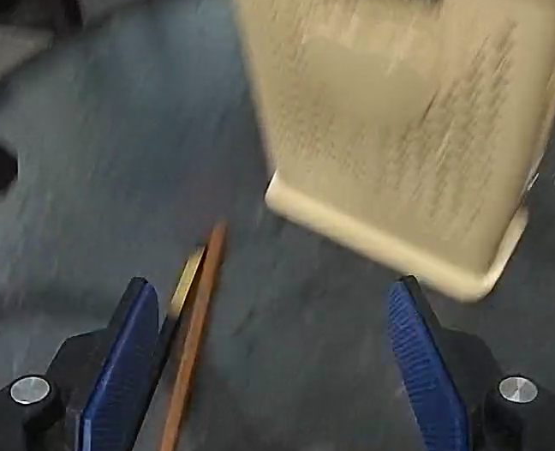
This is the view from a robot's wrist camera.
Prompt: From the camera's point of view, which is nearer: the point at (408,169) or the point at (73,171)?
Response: Closer: the point at (408,169)

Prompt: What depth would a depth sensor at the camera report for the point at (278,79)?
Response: I'd estimate 0.232 metres.

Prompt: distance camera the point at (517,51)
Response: Roughly 0.149 metres from the viewpoint.

